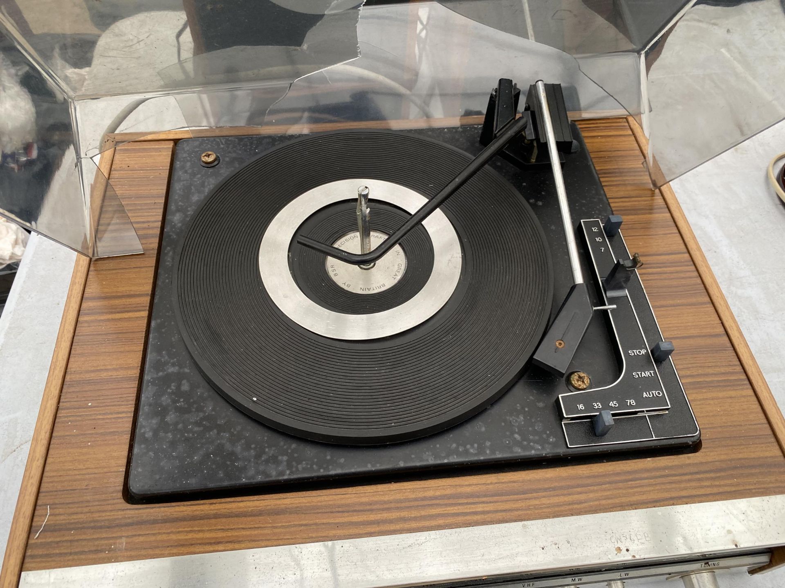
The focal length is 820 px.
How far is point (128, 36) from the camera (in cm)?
51.1
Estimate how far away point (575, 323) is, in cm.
52.4
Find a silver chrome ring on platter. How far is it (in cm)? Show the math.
Position in the image: (371, 321)
Endpoints: (259, 260), (460, 268)
Apparent size = √((460 − 259)² + (268 − 260)²) = 201 px
Physical size ≈ 13.5 cm
Distance = focal length × physical size ÷ apparent size = 820 × 13.5 ÷ 201 = 55.1 cm
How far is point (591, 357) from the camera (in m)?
0.536
